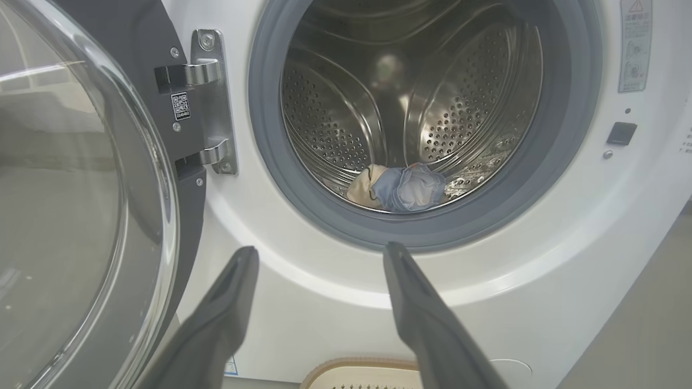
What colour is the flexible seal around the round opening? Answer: Grey
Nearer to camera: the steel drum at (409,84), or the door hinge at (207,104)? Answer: The door hinge
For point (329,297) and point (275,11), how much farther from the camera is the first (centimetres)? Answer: ~12.5 cm
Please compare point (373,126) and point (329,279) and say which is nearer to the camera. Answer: Point (329,279)
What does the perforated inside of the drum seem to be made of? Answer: It seems to be made of shiny metal, probably stainless steel.
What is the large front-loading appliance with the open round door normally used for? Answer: Washing clothes
